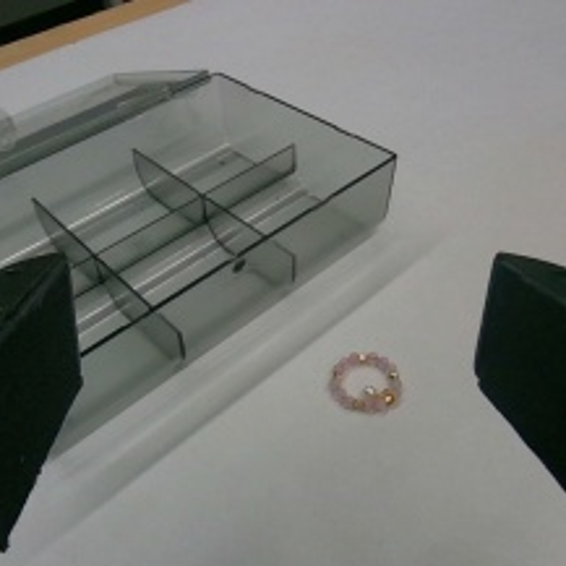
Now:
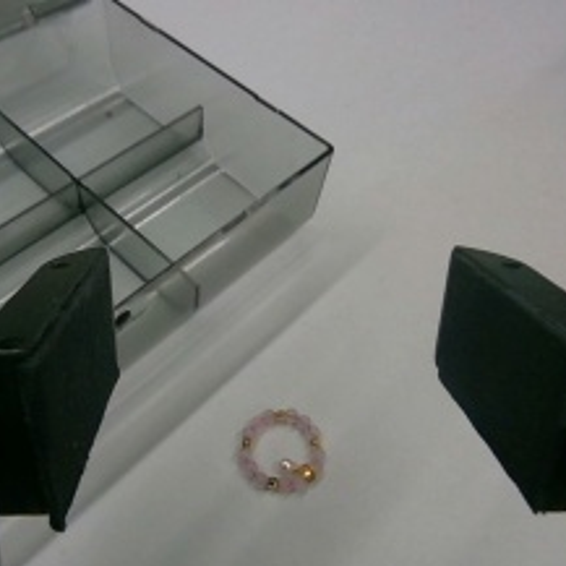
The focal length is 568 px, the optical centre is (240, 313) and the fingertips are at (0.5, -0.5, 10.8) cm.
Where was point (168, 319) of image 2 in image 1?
[268, 292]
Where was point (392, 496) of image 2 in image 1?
[462, 416]
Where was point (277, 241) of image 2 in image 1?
[357, 241]
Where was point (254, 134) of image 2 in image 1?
[334, 158]
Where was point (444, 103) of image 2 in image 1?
[500, 138]
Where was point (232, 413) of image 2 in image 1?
[325, 356]
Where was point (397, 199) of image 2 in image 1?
[459, 209]
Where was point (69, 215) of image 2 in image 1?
[195, 224]
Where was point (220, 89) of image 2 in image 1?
[308, 128]
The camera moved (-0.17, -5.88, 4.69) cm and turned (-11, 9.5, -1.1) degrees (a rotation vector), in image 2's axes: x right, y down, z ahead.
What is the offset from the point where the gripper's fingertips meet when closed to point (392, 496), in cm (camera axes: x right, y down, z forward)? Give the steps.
Match in image 1: (462, 416)
Lens distortion: small
Without the rotation = (462, 416) rotated by (11, -9.5, 1.1) degrees = (355, 306)
Parallax in y = 306 - 496 = -190 px
Pixels from centre = 306 - 313 = -7 px
Depth = (focal length * move down - pixels from centre * move ahead) / parallax = (568 * (-5.88) - (-7) * 4.69) / (-190) = (-3339.84 - (-32.83)) / (-190) = -3307.01 / (-190) = 17.4 cm
Right of the camera = (x - centre x) * depth / focal length = (392 - 240) * 17.4 / 568 = 4.7 cm
Down from the camera = (y - centre y) * depth / focal length = (496 - 313) * 17.4 / 568 = 5.6 cm
Offset = (right, down, depth) - fingertips = (4.7, 5.6, 17.4) - (0.5, -0.5, 10.8) = (4.2, 6.1, 6.6) cm
Between the fingers? no
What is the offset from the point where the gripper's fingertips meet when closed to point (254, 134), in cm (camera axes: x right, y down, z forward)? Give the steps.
Match in image 1: (334, 158)
Lens distortion: small
Without the rotation = (334, 158) rotated by (11, -9.5, 1.1) degrees = (246, 37)
Parallax in y = 37 - 134 = -97 px
Pixels from centre = 37 - 313 = -276 px
Depth = (focal length * move down - pixels from centre * move ahead) / parallax = (568 * (-5.88) - (-276) * 4.69) / (-97) = (-3339.84 - (-1294.44)) / (-97) = -2045.4 / (-97) = 21.1 cm
Right of the camera = (x - centre x) * depth / focal length = (254 - 240) * 21.1 / 568 = 0.5 cm
Down from the camera = (y - centre y) * depth / focal length = (134 - 313) * 21.1 / 568 = -6.6 cm
Offset = (right, down, depth) - fingertips = (0.5, -6.6, 21.1) - (0.5, -0.5, 10.8) = (0.0, -6.1, 10.3) cm
Between the fingers? no
